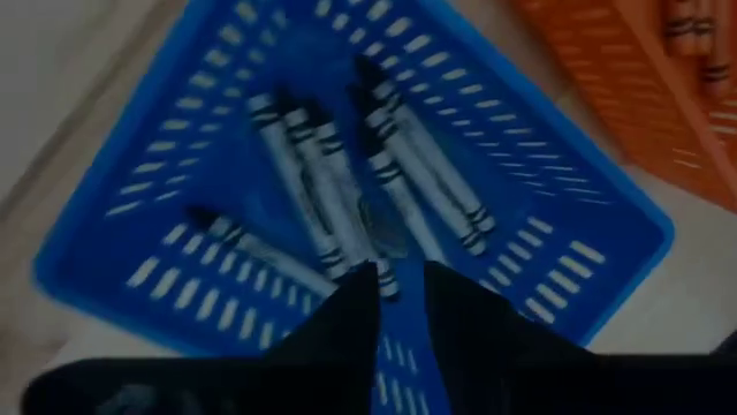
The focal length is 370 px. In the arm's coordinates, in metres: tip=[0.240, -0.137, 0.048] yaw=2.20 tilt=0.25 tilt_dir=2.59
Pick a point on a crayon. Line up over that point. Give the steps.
Crayon: pixel (267, 121)
Spot straight below the gripper: (368, 227)
Offset right in the picture: about -0.038 m
Offset up in the picture: about 0.043 m
Picture right, in the arm's axes = (cos(yaw), sin(yaw)) = (cos(2.20), sin(2.20)) = (-0.589, 0.808)
Picture up, in the arm's axes = (-sin(yaw), cos(yaw)) = (-0.808, -0.589)
Move = offset right * picture right + offset up * picture up = -0.038 * (-0.589, 0.808) + 0.043 * (-0.808, -0.589) = (-0.012, -0.056) m
Target = tip + move = (0.240, -0.137) + (-0.012, -0.056) = (0.228, -0.193) m
Length of the move = sqrt((-0.012)^2 + (-0.056)^2) = 0.057 m
Lined up to begin with (within 0.02 m)? 0.057 >= 0.02, so no
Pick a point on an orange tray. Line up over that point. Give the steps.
Orange tray: pixel (671, 128)
Spot straight below the gripper: (368, 227)
Offset right in the picture: about 0.097 m
Offset up in the picture: about 0.041 m
Picture right, in the arm's axes = (cos(yaw), sin(yaw)) = (cos(2.20), sin(2.20)) = (-0.589, 0.808)
Picture up, in the arm's axes = (-sin(yaw), cos(yaw)) = (-0.808, -0.589)
Move = offset right * picture right + offset up * picture up = 0.097 * (-0.589, 0.808) + 0.041 * (-0.808, -0.589) = (-0.090, 0.054) m
Target = tip + move = (0.240, -0.137) + (-0.090, 0.054) = (0.150, -0.083) m
Length of the move = sqrt((-0.090)^2 + 0.054^2) = 0.105 m
Lined up to begin with (within 0.02 m)? 0.105 >= 0.02, so no
